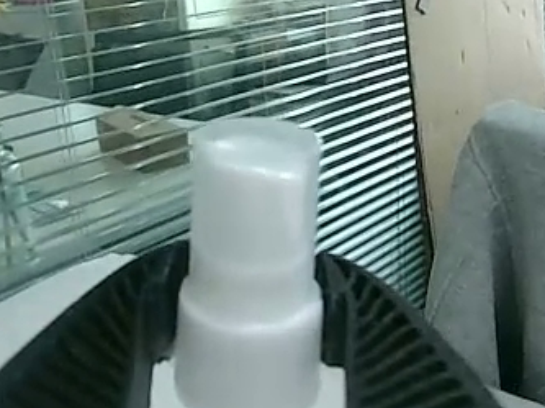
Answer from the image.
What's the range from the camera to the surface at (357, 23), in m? 1.219 meters or so.
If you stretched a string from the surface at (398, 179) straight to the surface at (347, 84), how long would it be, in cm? ~23.5 centimeters
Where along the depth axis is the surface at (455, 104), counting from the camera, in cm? About 99.5 centimeters from the camera.
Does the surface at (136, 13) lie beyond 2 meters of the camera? No
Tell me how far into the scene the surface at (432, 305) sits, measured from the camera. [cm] It's 62.2 centimeters away.
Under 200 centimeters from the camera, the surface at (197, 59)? Yes
